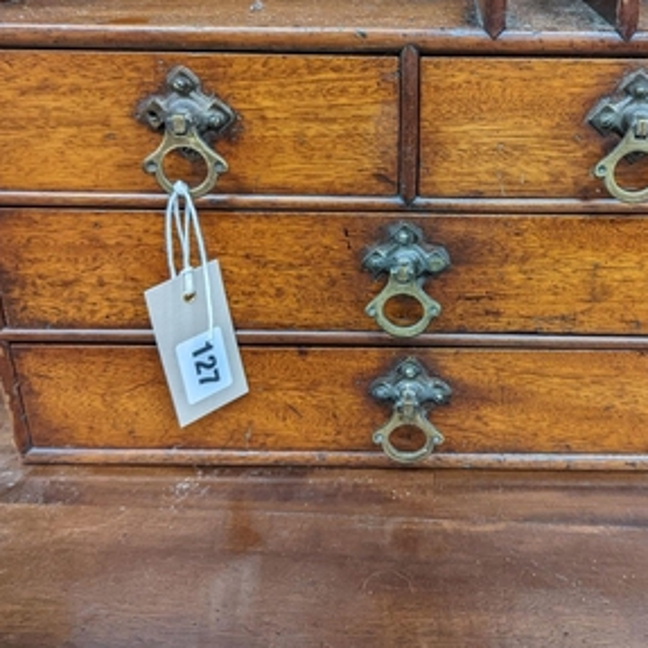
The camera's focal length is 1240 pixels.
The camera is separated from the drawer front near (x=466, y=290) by 21.2 in.
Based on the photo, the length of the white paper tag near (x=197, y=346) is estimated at 2.4 in.
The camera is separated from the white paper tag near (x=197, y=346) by 21.0 in.
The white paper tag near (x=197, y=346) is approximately 1.3 in in width.
